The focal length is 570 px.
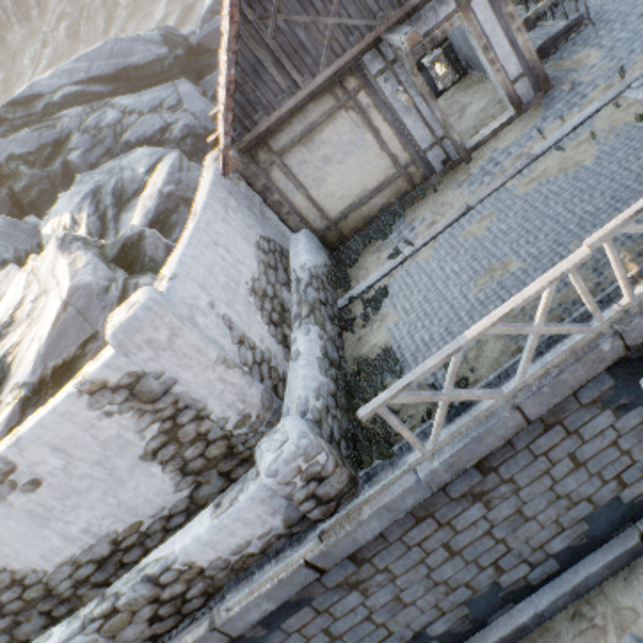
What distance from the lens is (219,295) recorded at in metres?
8.09

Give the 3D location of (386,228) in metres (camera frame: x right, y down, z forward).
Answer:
(1.32, -1.87, 11.08)

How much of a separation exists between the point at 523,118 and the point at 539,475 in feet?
23.5

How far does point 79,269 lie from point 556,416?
31.3 feet

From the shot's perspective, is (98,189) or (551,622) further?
(98,189)

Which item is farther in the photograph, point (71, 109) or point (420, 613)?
point (71, 109)

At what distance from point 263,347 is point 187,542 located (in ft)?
8.75

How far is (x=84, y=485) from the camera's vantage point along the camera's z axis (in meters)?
7.61

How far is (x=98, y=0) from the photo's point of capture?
70.0 m

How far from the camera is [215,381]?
23.5ft

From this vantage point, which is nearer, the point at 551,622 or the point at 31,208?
the point at 551,622

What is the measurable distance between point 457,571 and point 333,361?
338cm

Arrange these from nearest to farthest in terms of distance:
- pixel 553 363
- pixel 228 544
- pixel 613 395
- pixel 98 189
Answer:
pixel 553 363 < pixel 613 395 < pixel 228 544 < pixel 98 189

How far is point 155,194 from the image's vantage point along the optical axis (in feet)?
59.7

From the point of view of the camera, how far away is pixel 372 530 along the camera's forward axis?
23.0ft

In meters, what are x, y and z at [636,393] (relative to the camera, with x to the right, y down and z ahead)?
(3.93, 0.89, 6.75)

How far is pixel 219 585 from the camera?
755 cm

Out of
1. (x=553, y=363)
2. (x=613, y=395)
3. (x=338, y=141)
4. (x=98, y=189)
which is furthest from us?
(x=98, y=189)

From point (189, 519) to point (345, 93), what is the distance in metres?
7.53

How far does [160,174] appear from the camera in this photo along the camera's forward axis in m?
19.2

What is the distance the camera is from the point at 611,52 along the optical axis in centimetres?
1024

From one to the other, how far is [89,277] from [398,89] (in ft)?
22.7

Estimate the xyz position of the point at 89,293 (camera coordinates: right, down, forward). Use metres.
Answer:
(-4.35, -0.57, 11.35)
